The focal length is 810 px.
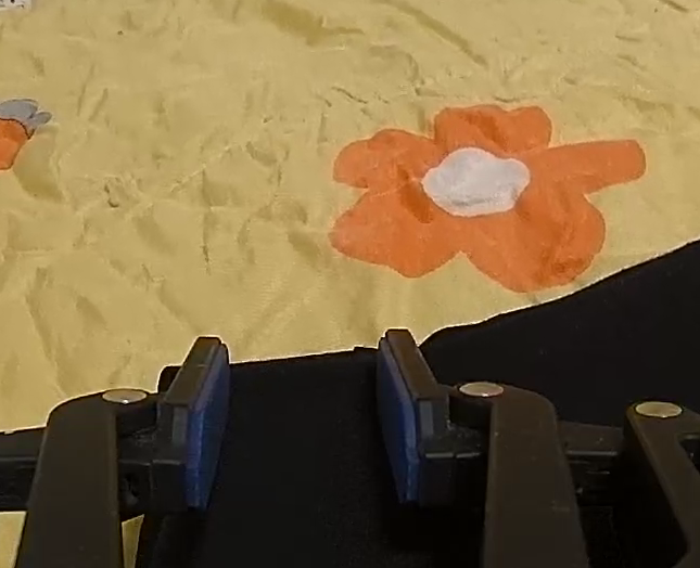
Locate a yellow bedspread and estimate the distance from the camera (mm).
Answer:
(117,51), 367 mm

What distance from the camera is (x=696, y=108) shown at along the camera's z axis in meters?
0.26

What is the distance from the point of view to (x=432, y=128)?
27.3cm

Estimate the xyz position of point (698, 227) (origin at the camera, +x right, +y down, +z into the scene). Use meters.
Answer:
(0.097, -0.013, 0.211)

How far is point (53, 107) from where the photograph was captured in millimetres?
329

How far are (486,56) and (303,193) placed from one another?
11.1 cm

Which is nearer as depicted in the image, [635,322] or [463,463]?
[463,463]

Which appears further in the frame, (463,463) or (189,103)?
(189,103)

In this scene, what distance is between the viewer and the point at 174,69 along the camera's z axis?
34.2cm

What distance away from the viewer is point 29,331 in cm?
21.4

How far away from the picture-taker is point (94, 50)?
0.37 metres

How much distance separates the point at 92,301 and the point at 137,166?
0.08 m

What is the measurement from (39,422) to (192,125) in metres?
0.15

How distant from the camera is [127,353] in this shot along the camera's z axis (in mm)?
203

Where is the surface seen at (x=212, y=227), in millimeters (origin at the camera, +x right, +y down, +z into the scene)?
(-42, -17, 244)

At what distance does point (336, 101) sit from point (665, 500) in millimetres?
243

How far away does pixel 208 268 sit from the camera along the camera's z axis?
228mm

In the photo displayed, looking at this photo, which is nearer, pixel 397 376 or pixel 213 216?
pixel 397 376
